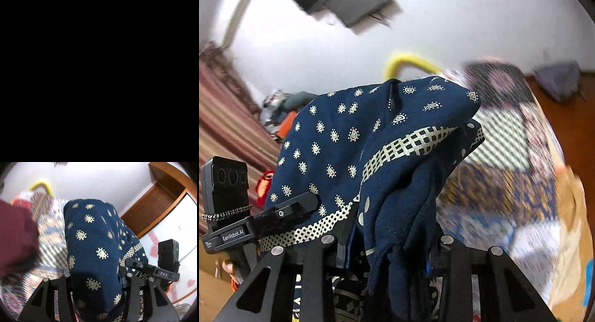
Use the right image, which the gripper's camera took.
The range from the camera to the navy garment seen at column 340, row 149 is 13.5 cm.
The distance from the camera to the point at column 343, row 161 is 13.4 cm.
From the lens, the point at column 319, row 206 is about 12.8 cm away.
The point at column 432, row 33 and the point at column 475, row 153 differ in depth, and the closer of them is the point at column 475, row 153.
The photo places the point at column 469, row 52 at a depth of 100.6 cm.
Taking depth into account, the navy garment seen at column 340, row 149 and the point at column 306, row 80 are 170.8 cm apart.
